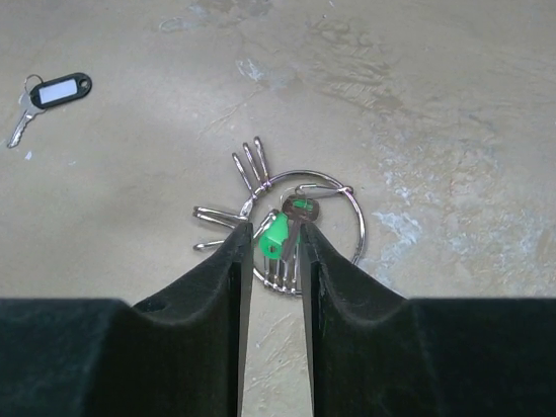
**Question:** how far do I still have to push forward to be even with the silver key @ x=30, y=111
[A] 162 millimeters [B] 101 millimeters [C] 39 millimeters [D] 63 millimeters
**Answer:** [A]

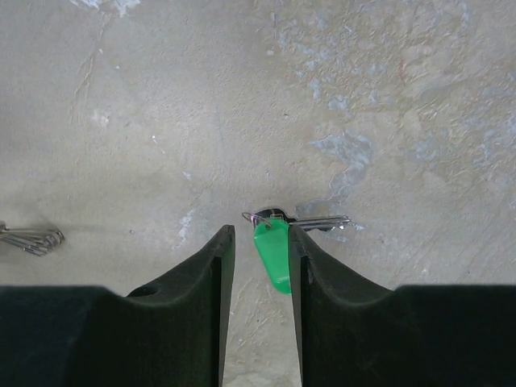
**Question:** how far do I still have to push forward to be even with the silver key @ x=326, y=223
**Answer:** 17 millimeters

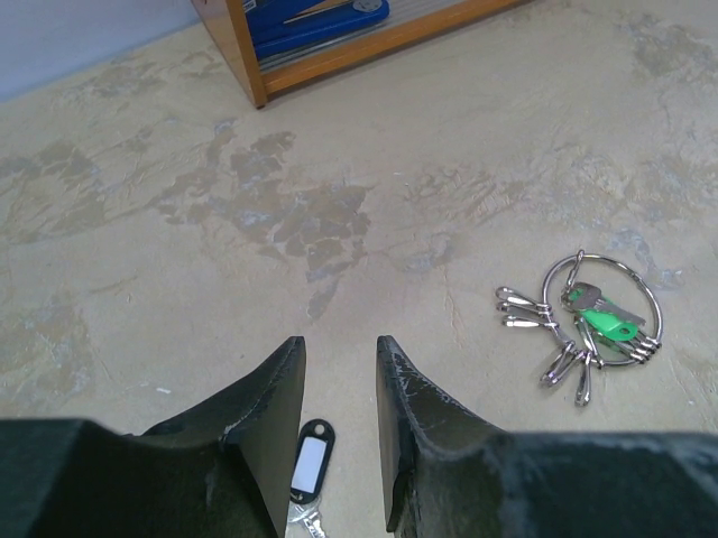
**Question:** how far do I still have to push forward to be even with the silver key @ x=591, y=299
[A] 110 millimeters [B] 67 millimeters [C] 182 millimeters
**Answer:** [A]

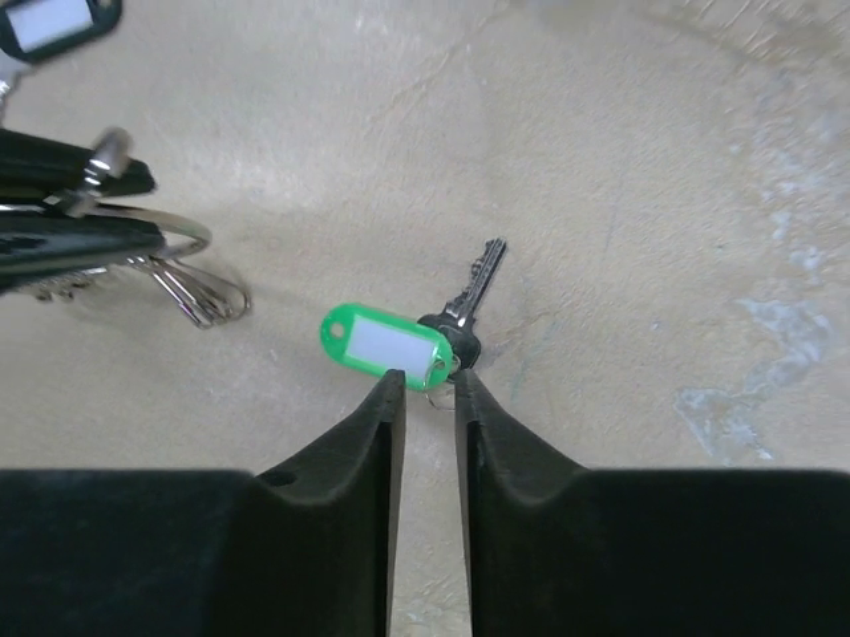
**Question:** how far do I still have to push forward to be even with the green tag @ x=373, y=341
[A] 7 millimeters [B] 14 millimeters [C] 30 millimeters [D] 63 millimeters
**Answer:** [C]

